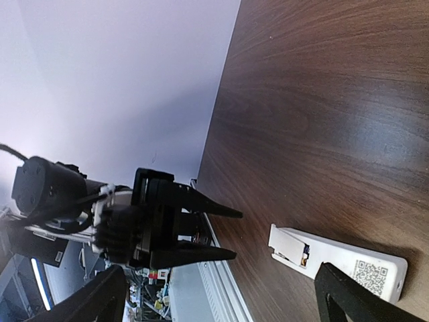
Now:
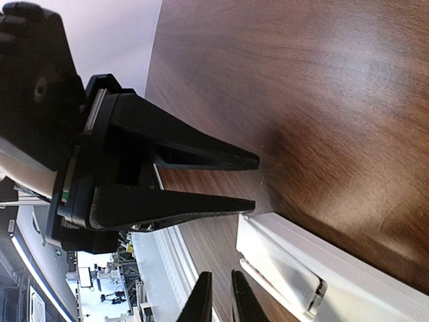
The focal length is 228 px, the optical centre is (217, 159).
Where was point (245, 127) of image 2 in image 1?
[277, 187]
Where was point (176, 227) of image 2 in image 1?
[224, 261]
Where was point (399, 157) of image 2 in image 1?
[340, 191]
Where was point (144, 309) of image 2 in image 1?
out of view
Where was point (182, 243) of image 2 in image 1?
[228, 272]
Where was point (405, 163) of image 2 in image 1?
[342, 193]
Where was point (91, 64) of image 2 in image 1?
[157, 135]
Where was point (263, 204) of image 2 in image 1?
[285, 226]
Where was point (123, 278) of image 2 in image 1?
out of view
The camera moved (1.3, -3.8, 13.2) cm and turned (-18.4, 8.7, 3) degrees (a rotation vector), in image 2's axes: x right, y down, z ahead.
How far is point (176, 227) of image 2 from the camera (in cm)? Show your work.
Match in image 1: (224, 261)
Lens distortion: too large to triangulate
Depth ≈ 30.9 cm
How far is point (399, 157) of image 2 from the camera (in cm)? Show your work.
Match in image 1: (340, 191)
Lens distortion: too large to triangulate
Depth ≈ 6.8 cm
